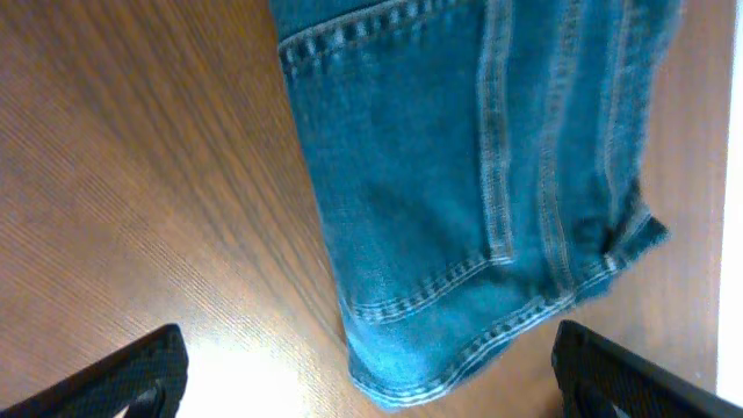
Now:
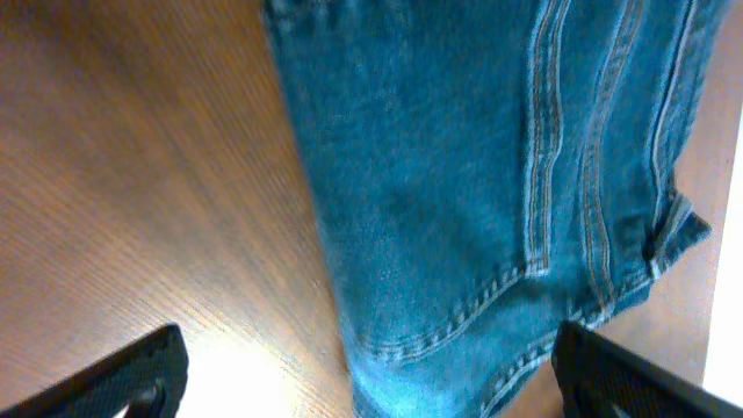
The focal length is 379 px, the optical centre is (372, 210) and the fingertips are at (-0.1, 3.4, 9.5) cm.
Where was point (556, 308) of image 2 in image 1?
[519, 291]
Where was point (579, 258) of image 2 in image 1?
[540, 250]
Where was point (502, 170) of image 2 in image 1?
[463, 174]
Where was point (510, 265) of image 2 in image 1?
[476, 251]
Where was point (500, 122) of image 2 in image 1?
[457, 137]
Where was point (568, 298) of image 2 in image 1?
[530, 284]
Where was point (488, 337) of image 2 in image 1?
[457, 310]
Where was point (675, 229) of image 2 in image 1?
[634, 230]
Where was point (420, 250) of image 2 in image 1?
[391, 230]
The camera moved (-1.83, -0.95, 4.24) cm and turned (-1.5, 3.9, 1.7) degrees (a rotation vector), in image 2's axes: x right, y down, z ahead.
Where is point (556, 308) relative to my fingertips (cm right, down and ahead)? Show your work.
Same point in image 1: (519, 291)
Lens distortion: small
With the camera's turn undone = (519, 291) rotated by (1.5, -3.9, -1.7) degrees = (491, 275)
Disparity in x = 491 − 556 = -65 px
Pixels from centre = 491 − 372 = 119 px
Depth = (focal length × move right − pixels from centre × move ahead) ÷ disparity = (379 × (-1.83) − 119 × 4.24) ÷ (-65) = (-693.57 − 504.56) ÷ (-65) = -1198.13 ÷ (-65) = 18.4 cm
Right of the camera = (x − centre x) × depth ÷ focal length = (556 − 372) × 18.4 ÷ 379 = 8.9 cm
Down from the camera = (y − centre y) × depth ÷ focal length = (308 − 210) × 18.4 ÷ 379 = 4.8 cm
Offset = (right, down, depth) − fingertips = (8.9, 4.8, 18.4) − (-0.1, 3.4, 9.5) = (9.0, 1.4, 8.9) cm
Is that point where the fingertips would close? no
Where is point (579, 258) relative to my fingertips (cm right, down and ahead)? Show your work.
Same point in image 1: (540, 250)
Lens distortion: small
With the camera's turn undone = (540, 250) rotated by (1.5, -3.9, -1.7) degrees = (511, 235)
Disparity in x = 511 − 579 = -68 px
Pixels from centre = 511 − 372 = 139 px
Depth = (focal length × move right − pixels from centre × move ahead) ÷ disparity = (379 × (-1.83) − 139 × 4.24) ÷ (-68) = (-693.57 − 589.36) ÷ (-68) = -1282.93 ÷ (-68) = 18.9 cm
Right of the camera = (x − centre x) × depth ÷ focal length = (579 − 372) × 18.9 ÷ 379 = 10.3 cm
Down from the camera = (y − centre y) × depth ÷ focal length = (258 − 210) × 18.9 ÷ 379 = 2.4 cm
Offset = (right, down, depth) − fingertips = (10.3, 2.4, 18.9) − (-0.1, 3.4, 9.5) = (10.4, -1.0, 9.4) cm
Is that point where the fingertips would close? no
